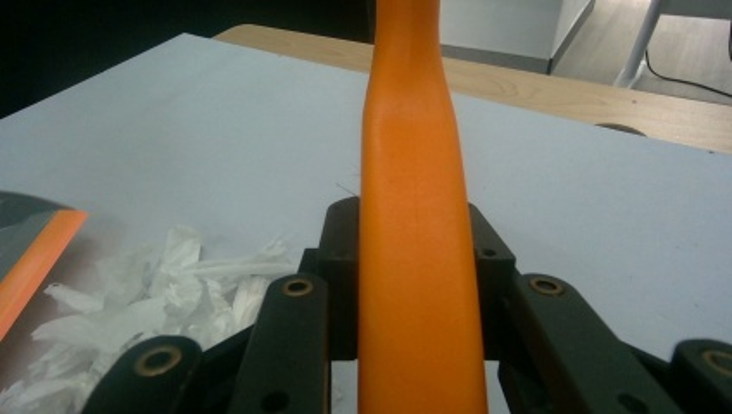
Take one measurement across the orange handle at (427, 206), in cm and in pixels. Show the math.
Actual size ≈ 2.2 cm
Opposite edges: (361, 206), (466, 206)
Size in pixels = 466 - 361 = 105 px
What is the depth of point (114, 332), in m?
0.169
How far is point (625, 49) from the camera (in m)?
1.625
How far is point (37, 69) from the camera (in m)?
0.563
